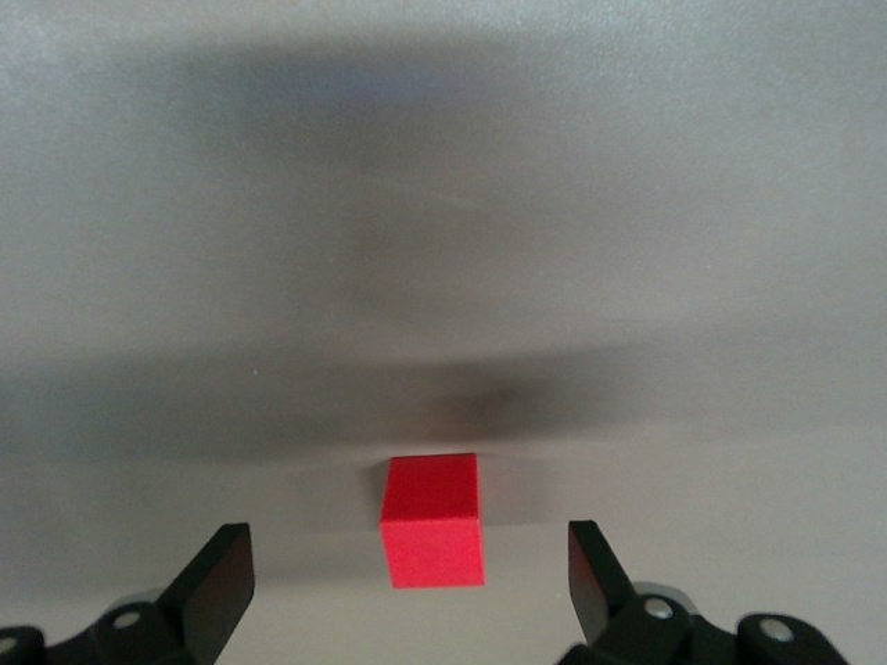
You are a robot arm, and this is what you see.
What's the depth of the red cube in this frame?
Answer:
7.3 inches
how wide the red cube is?
Answer:
1.4 inches
